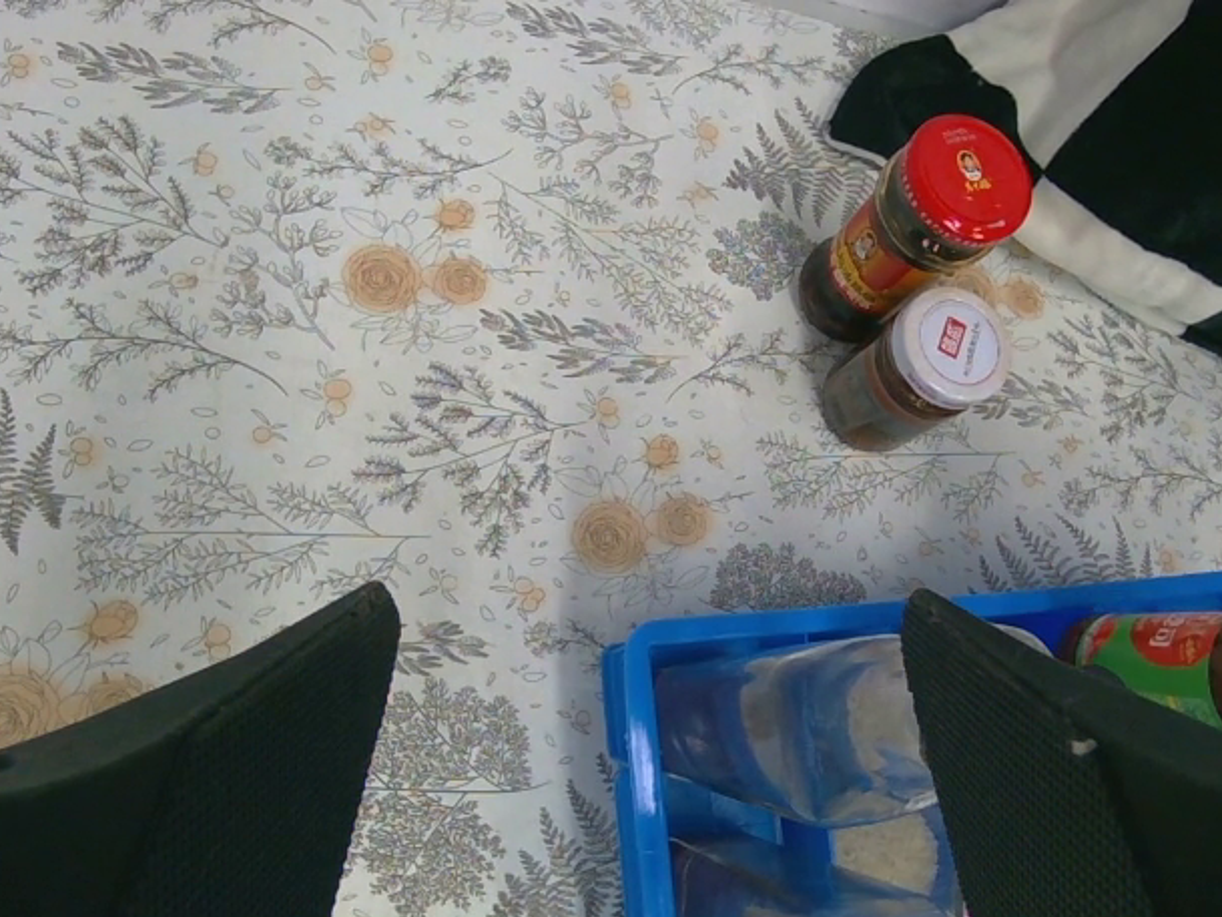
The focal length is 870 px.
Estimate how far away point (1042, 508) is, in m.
0.529
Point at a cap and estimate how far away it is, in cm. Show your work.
Location: (946, 330)
Edges: (922, 291), (978, 403)
Apparent span = √((978 - 922)² + (403 - 291)²) = 125 px
Actual span ≈ 6.1 cm
Depth = focal length × actual span / apparent span = 870 × 6.1 / 125 = 42.5 cm
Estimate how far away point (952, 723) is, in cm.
12.3
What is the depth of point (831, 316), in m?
0.490
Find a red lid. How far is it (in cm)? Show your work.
Location: (964, 169)
Edges: (917, 132), (1015, 230)
Apparent span = √((1015 - 917)² + (230 - 132)²) = 139 px
Actual span ≈ 6.4 cm
Depth = focal length × actual span / apparent span = 870 × 6.4 / 139 = 40.1 cm
